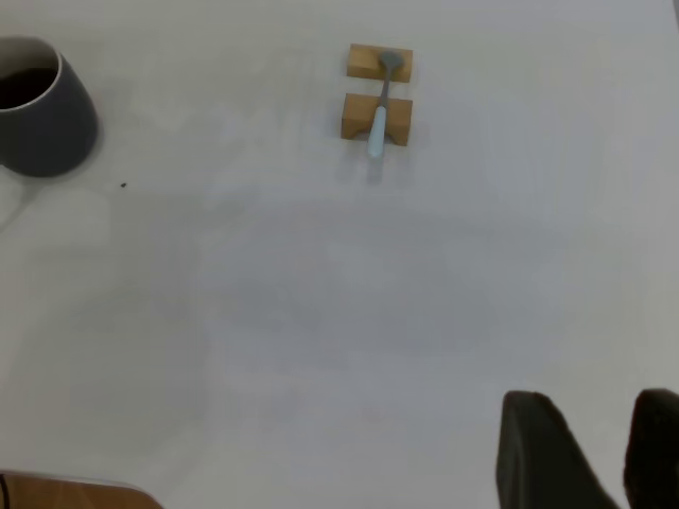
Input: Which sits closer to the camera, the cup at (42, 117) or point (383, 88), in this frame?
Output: The cup at (42, 117), I think.
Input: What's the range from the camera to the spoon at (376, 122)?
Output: About 55.1 centimeters.
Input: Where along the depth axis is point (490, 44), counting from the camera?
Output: I'd estimate 64.7 centimeters.
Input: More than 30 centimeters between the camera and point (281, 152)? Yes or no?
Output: yes
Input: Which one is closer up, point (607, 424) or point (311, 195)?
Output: Point (607, 424).
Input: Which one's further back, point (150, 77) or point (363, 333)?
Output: My answer is point (150, 77).
